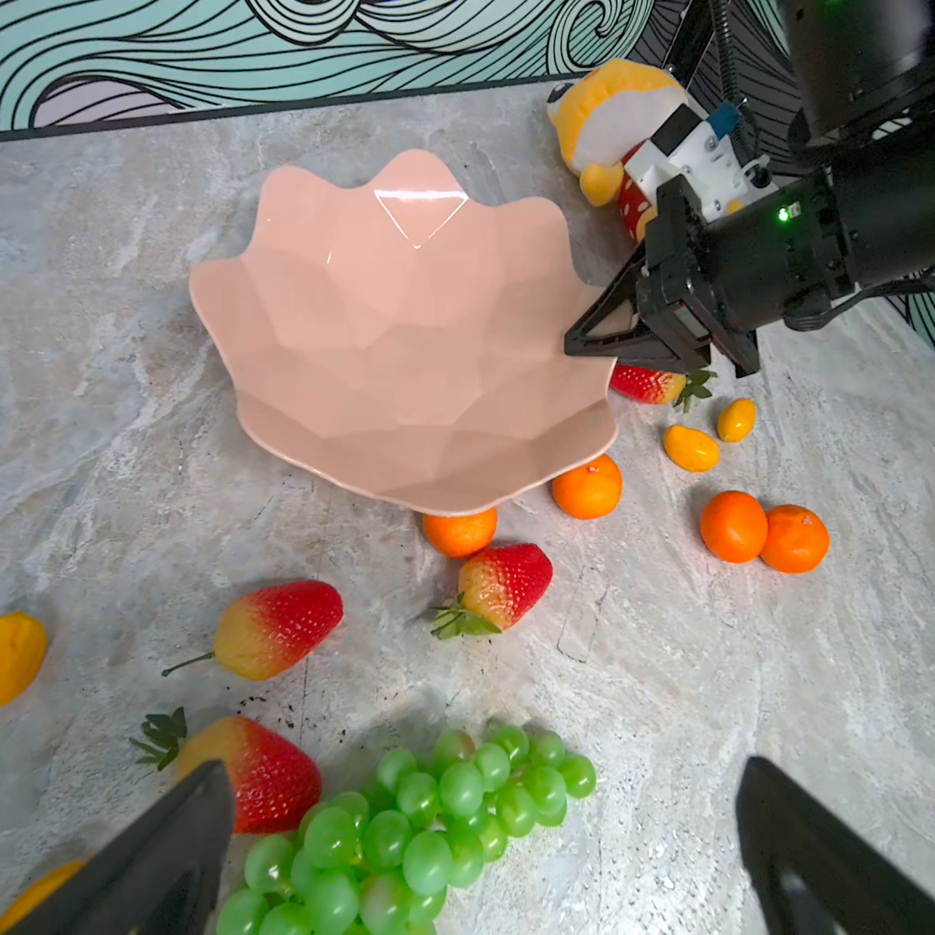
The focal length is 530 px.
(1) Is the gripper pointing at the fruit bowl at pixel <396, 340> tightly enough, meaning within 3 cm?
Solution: no
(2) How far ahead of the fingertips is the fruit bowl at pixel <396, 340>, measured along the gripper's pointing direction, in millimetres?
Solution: 306
